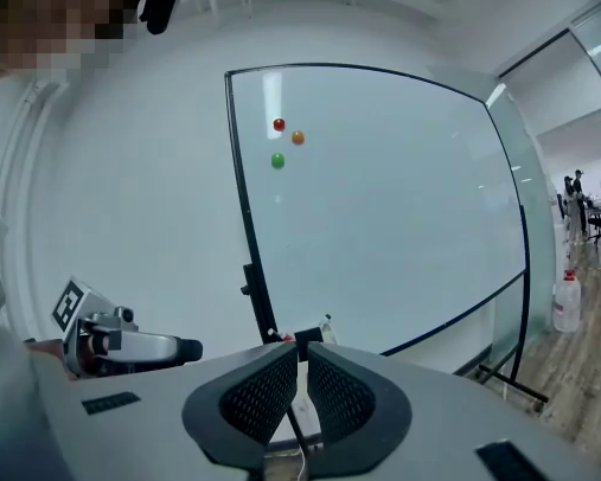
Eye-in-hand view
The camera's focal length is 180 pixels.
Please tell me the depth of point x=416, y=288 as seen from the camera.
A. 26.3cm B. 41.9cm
B
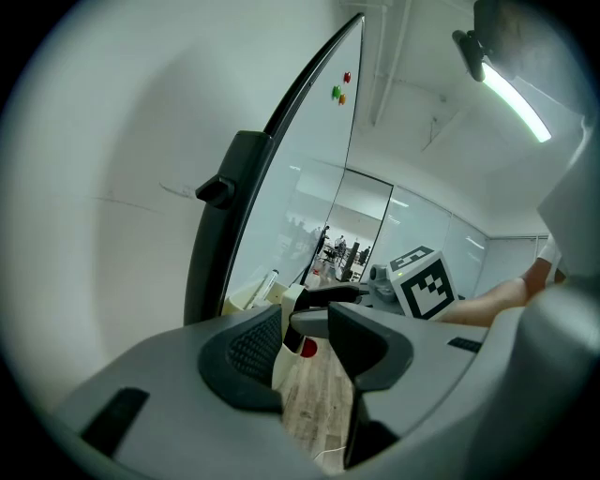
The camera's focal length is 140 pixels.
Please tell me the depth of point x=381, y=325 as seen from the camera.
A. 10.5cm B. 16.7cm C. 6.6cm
C
